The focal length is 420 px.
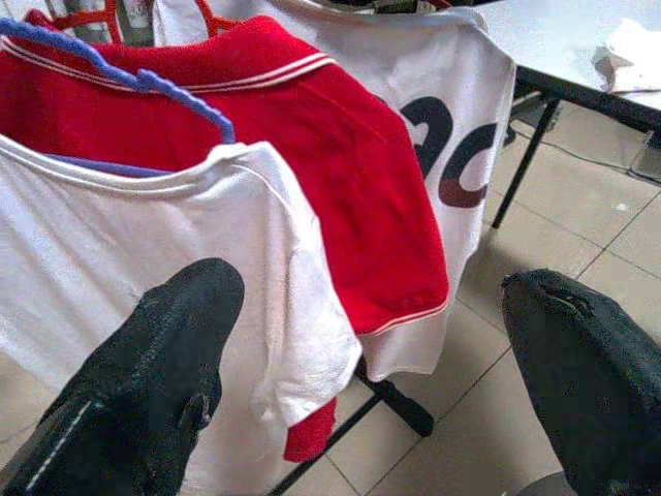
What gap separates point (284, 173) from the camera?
0.241 metres

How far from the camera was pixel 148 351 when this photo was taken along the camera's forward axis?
0.065m

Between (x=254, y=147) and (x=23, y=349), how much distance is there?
0.367 metres

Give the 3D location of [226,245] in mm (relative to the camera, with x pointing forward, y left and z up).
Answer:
(280, 70, 2)

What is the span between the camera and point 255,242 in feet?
0.895

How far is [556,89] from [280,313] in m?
0.431

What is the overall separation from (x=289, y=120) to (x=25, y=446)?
10.99 inches

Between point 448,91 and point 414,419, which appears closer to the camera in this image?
point 448,91

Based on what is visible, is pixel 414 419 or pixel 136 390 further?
pixel 414 419

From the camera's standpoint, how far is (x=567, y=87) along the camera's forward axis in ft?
1.602

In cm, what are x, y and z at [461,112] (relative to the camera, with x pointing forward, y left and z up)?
(41.6, -12.8, 13.6)

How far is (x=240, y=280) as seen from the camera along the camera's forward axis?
10.2cm

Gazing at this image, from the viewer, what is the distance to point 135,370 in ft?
0.202

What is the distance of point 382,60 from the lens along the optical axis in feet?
1.322

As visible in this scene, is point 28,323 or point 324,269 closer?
point 324,269

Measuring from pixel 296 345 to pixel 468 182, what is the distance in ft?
0.879

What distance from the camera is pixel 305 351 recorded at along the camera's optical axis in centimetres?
31.4

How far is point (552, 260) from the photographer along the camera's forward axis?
1.289m

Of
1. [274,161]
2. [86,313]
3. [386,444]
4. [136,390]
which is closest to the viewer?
[136,390]

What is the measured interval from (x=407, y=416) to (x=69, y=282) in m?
0.759

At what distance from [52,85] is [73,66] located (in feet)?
0.089

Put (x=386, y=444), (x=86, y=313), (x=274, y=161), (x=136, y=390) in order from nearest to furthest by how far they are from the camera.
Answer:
1. (x=136, y=390)
2. (x=274, y=161)
3. (x=86, y=313)
4. (x=386, y=444)

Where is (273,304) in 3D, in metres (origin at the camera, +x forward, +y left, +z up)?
(0.298, 0.042, -0.039)
